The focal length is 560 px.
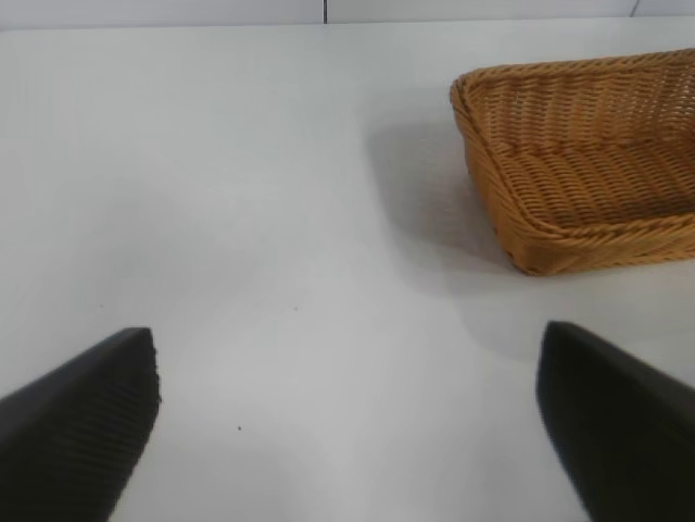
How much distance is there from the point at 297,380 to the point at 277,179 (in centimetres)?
19.9

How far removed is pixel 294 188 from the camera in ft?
1.660

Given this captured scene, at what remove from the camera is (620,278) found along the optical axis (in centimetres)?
45.6

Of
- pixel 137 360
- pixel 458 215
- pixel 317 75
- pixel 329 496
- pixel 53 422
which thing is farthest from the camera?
pixel 317 75

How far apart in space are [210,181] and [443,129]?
0.769 feet

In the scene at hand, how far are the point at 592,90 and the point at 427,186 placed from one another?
0.168 meters

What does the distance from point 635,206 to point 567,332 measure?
0.424 meters

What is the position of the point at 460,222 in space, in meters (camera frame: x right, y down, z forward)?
(0.093, -0.021, 0.488)

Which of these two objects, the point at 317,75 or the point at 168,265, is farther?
the point at 317,75

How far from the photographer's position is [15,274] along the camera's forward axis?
1.429ft

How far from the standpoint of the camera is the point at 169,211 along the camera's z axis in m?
0.482

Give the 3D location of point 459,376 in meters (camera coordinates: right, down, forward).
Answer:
(0.074, 0.091, 0.395)

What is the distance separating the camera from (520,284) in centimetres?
44.7

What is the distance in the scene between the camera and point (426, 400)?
15.07 inches

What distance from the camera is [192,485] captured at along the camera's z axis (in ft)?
1.126

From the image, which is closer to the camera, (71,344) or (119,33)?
(71,344)

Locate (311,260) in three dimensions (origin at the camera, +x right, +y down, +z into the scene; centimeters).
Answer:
(-3.5, 1.1, 45.5)

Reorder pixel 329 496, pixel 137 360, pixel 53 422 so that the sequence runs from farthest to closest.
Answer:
pixel 329 496, pixel 137 360, pixel 53 422

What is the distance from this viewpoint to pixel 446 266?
1.496ft

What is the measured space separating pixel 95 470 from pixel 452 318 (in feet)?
1.145

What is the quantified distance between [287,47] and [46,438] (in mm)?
618

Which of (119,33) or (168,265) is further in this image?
(119,33)

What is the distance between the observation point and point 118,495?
108mm
